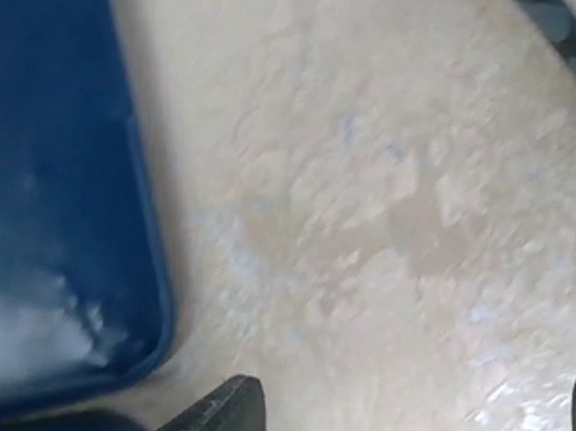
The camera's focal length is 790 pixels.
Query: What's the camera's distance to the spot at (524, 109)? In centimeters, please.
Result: The spot at (524, 109) sits about 25.9 centimeters away.
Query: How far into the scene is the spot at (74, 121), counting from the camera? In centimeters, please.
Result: I'd estimate 26.7 centimeters.
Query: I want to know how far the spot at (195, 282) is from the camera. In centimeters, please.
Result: Roughly 26.2 centimeters.
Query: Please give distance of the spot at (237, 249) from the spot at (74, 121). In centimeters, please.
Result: I'd say 6.4 centimeters.
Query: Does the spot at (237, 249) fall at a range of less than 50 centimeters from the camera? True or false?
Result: true
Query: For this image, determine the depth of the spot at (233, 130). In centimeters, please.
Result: Approximately 26.5 centimeters.
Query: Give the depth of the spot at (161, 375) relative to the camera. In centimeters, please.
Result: I'd say 26.0 centimeters.
